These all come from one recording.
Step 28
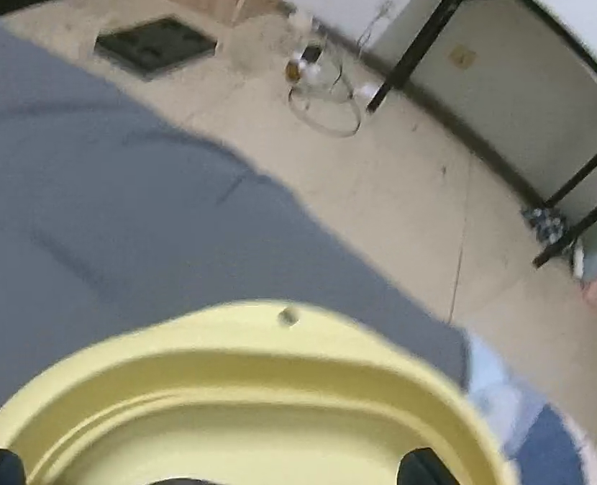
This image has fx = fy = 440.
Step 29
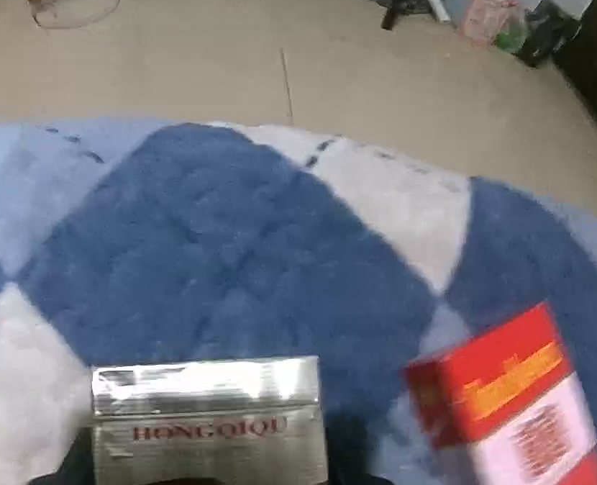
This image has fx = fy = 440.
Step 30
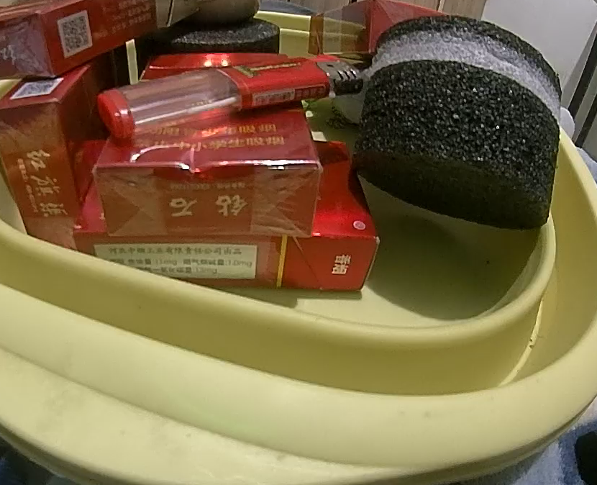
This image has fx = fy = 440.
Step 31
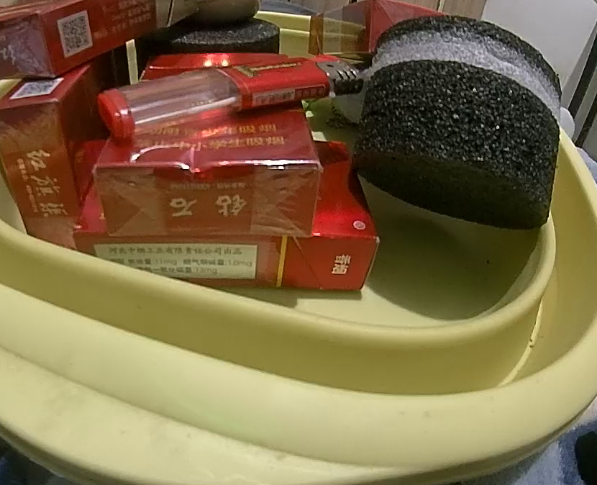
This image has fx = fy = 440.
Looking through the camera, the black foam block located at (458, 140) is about 10.2cm away.
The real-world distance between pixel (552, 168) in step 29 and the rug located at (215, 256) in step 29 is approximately 134.1cm.
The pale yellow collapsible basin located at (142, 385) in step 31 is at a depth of 5.7cm.
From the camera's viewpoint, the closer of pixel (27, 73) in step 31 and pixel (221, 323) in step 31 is pixel (221, 323) in step 31.
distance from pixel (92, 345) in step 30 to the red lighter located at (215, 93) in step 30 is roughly 7.3cm
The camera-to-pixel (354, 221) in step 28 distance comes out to 106.2cm.
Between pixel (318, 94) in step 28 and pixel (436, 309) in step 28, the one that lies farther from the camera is pixel (318, 94) in step 28.
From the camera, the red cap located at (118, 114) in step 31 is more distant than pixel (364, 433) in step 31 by 3.8cm.
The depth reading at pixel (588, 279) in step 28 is 162.0cm.
